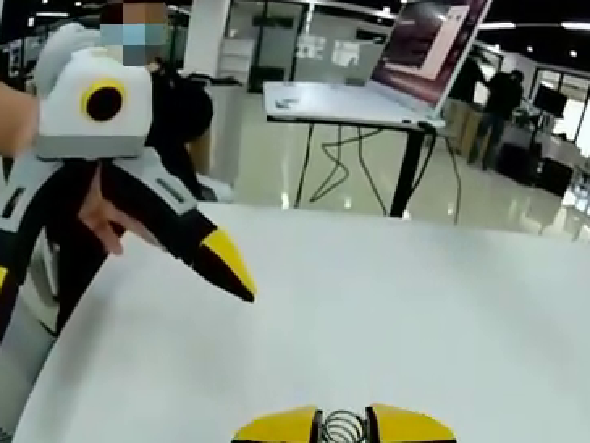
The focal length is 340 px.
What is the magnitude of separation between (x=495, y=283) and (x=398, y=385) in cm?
22.9

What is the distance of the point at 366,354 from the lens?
0.258m

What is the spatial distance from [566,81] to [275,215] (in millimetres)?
6321

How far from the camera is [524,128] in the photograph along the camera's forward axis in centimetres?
394.6

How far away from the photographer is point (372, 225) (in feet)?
1.569

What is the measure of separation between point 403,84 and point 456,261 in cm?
34.2

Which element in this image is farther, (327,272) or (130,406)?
(327,272)

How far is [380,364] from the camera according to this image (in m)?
0.248

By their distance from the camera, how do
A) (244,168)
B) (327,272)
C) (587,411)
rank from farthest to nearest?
1. (244,168)
2. (327,272)
3. (587,411)

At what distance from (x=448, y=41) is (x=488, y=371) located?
48.6 cm

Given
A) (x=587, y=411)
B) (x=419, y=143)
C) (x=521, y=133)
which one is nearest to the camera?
(x=587, y=411)

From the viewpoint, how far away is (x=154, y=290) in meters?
0.304

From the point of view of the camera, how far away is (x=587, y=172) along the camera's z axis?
3697 millimetres

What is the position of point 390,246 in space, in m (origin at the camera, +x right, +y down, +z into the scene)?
(0.122, 0.031, 0.427)

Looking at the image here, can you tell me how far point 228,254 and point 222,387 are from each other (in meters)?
0.095

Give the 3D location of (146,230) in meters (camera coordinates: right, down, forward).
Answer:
(-0.098, 0.004, 0.211)

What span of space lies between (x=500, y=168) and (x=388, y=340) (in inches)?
194.07

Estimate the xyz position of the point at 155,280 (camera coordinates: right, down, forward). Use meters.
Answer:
(-0.139, 0.055, 0.317)

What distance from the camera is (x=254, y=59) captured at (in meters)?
5.068

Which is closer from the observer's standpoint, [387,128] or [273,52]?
[387,128]

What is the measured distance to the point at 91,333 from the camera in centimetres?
24.1

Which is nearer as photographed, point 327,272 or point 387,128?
point 327,272

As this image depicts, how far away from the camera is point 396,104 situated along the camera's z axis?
569 millimetres
